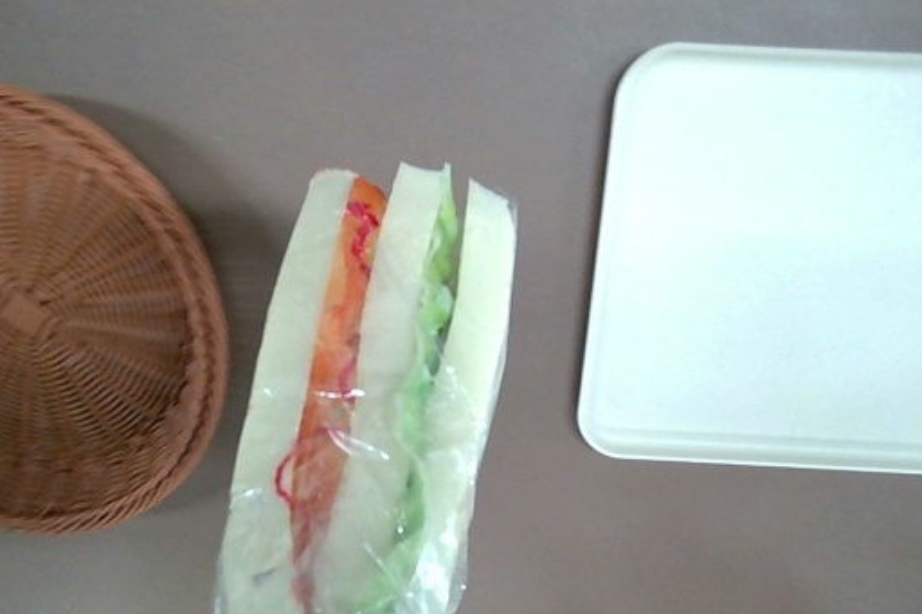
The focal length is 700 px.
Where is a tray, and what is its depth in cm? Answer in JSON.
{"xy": [814, 251], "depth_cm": 44.0}
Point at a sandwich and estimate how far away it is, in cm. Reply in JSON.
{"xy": [370, 467], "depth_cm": 12.7}
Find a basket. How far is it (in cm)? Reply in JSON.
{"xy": [17, 297], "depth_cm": 45.9}
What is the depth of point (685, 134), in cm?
41.9
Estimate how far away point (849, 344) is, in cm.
46.1
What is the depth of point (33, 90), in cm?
42.7
